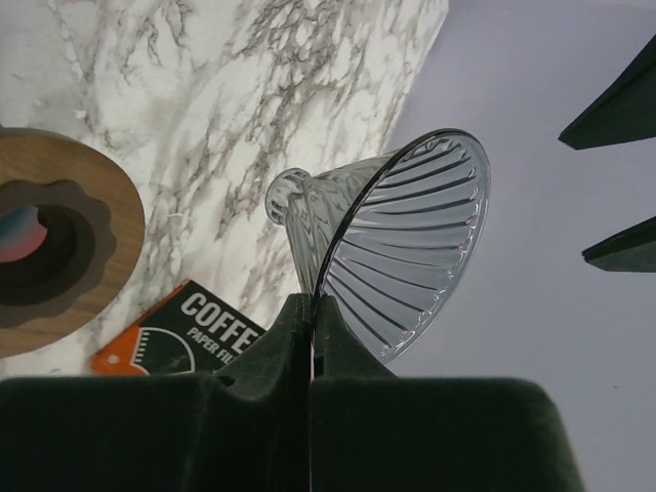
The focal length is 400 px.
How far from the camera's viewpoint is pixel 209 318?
0.434 m

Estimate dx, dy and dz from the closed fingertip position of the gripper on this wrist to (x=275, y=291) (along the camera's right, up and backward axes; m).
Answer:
(-0.085, -0.050, -0.505)

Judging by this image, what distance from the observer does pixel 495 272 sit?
680 millimetres

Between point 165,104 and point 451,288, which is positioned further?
point 165,104

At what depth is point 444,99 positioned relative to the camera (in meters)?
0.757

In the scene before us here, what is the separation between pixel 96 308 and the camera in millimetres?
202

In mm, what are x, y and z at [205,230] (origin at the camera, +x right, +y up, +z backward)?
(-143, 21, -458)

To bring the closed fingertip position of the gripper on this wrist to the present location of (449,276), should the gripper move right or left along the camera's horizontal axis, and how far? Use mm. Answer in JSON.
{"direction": "right", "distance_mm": 66}

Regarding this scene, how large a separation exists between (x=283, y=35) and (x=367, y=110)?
0.253 m

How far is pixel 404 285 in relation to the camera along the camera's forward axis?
202 millimetres

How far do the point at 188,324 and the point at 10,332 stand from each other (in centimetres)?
26.1

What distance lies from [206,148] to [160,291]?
163 millimetres

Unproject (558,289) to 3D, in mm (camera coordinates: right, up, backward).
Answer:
(362, -65, -636)

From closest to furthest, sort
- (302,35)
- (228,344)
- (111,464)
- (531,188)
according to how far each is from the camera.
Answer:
(111,464) → (228,344) → (302,35) → (531,188)

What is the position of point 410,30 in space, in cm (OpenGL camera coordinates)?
(13.2, 36.4, -66.4)

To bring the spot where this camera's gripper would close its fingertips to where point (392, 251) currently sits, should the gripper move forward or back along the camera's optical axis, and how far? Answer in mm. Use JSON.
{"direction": "forward", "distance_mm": 50}

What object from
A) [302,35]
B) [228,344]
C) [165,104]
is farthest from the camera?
[302,35]

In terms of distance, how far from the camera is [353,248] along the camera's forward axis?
19.4 cm

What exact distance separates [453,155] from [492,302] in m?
0.572

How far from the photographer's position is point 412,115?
2.553 feet

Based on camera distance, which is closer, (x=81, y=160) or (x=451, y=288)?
(x=81, y=160)

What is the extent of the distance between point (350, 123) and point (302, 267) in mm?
516

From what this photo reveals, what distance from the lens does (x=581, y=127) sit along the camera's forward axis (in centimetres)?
17.2

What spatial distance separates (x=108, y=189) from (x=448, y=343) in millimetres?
628

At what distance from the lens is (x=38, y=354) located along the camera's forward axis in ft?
1.135

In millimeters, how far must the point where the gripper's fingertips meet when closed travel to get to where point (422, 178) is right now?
73

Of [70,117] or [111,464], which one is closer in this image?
[111,464]
